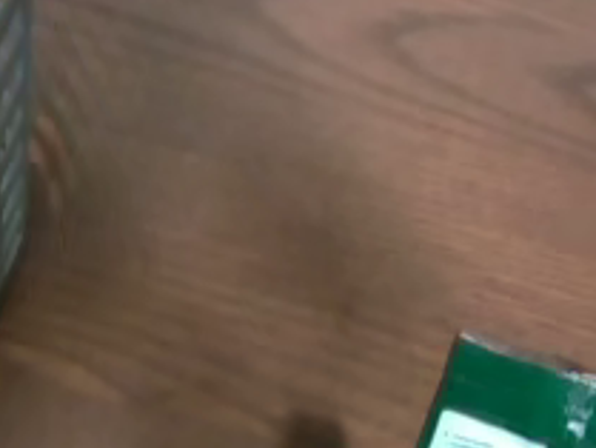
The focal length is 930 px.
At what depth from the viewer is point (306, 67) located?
53.7cm

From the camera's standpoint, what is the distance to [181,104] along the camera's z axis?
509mm

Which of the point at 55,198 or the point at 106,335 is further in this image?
the point at 55,198

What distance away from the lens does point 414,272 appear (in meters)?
0.482

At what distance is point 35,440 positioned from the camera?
0.405 m

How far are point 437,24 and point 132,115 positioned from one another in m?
0.194

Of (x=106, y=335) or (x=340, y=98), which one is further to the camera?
(x=340, y=98)

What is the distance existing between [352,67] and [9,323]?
0.242 m

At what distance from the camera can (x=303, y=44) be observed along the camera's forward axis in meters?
0.544

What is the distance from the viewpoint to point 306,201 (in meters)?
0.492

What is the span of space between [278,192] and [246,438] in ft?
0.442

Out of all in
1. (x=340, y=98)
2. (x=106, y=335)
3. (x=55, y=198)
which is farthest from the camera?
(x=340, y=98)

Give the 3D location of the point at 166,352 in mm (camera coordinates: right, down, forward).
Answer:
(-63, 62, 437)

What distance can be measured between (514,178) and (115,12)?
0.794 ft

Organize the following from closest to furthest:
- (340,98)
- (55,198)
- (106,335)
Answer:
(106,335) → (55,198) → (340,98)

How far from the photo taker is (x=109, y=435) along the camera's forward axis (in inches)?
16.23

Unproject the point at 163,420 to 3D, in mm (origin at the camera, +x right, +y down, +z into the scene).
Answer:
(-62, 91, 420)

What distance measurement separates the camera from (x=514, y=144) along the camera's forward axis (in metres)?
0.533

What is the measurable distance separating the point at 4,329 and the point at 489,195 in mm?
264

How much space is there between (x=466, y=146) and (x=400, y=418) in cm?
16.6

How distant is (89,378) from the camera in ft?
1.392

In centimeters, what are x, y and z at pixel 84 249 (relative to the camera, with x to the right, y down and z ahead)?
(-10.7, 1.3, 45.6)
